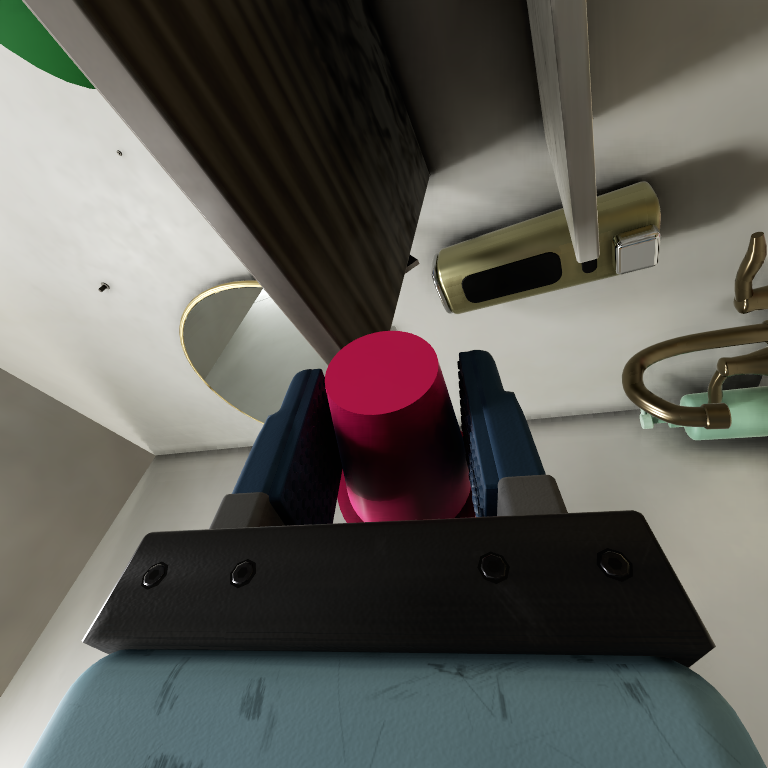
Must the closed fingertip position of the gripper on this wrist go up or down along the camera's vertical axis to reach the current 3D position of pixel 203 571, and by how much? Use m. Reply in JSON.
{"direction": "down", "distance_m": 0.028}

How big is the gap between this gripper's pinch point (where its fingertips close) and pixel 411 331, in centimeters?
45.4

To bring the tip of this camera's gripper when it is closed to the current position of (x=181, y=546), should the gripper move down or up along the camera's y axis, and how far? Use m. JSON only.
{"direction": "down", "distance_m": 0.026}

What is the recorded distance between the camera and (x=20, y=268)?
2.069 feet

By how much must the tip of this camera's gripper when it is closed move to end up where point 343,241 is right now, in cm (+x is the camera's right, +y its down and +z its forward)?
(-2.7, -8.6, 6.7)

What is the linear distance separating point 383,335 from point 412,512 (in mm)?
58

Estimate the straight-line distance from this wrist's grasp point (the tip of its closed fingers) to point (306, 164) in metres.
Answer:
0.132

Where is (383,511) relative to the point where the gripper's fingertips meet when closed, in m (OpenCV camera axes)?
(-0.005, 0.036, -0.014)

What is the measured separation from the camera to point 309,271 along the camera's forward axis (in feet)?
0.544

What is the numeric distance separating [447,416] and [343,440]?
0.032 m

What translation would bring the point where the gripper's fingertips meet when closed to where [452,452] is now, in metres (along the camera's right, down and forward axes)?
(0.017, 0.015, -0.019)

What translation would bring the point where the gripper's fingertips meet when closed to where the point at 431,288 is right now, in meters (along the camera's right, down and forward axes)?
(0.063, -0.141, 0.371)

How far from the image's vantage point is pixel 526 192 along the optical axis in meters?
0.384

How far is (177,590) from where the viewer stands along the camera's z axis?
6.3 centimetres

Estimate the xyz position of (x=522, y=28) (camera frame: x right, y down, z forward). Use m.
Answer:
(0.113, -0.291, 0.290)

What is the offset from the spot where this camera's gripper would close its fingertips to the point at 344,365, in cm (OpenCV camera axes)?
(-1.6, -1.2, -2.6)

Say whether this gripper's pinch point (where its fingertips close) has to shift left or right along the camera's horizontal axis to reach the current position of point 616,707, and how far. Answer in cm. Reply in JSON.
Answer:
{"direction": "right", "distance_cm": 2.3}

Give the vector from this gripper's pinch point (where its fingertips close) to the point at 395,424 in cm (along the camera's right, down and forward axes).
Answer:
(-0.2, 0.4, -3.9)

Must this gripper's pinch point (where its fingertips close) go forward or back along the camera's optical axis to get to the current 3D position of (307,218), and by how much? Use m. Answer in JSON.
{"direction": "forward", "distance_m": 0.039}
